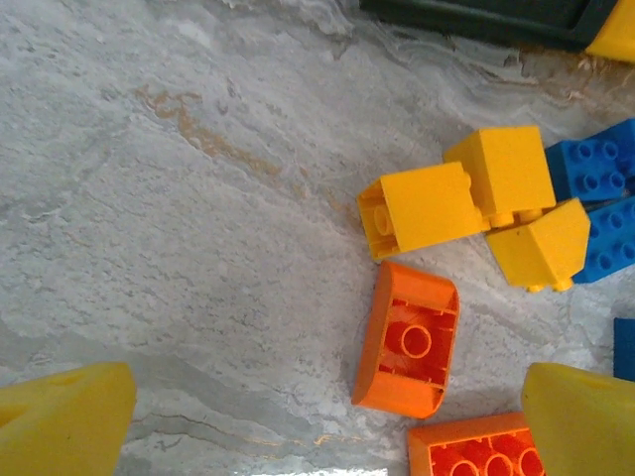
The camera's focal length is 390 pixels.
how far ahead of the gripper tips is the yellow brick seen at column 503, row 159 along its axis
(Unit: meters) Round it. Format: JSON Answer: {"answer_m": 0.10}
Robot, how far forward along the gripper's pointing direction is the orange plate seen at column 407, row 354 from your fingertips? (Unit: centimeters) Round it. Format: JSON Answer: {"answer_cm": 5}
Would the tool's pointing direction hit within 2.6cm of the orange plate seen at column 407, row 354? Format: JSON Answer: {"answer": false}
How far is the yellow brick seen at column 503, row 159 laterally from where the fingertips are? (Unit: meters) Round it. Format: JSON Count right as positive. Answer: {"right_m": 0.08}
